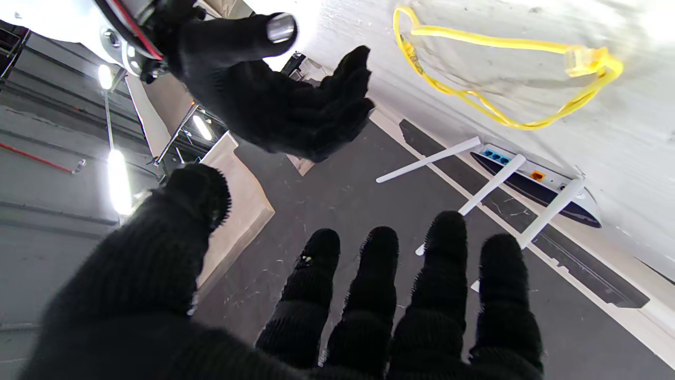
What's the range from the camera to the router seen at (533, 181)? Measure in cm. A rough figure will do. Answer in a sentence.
From where the picture was taken, the router seen at (533, 181) is about 41 cm away.

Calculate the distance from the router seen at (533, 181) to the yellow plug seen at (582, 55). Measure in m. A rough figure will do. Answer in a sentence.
As the crow flies, the router seen at (533, 181) to the yellow plug seen at (582, 55) is 0.27 m.

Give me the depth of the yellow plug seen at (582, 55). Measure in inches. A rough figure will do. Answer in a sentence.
Along the camera's viewing axis, the yellow plug seen at (582, 55) is 7 in out.

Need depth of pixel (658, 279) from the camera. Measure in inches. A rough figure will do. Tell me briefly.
Pixel (658, 279) appears at a camera distance of 18 in.

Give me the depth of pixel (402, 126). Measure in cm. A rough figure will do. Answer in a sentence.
Seen from the camera, pixel (402, 126) lies at a depth of 79 cm.

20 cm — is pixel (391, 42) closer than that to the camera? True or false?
false

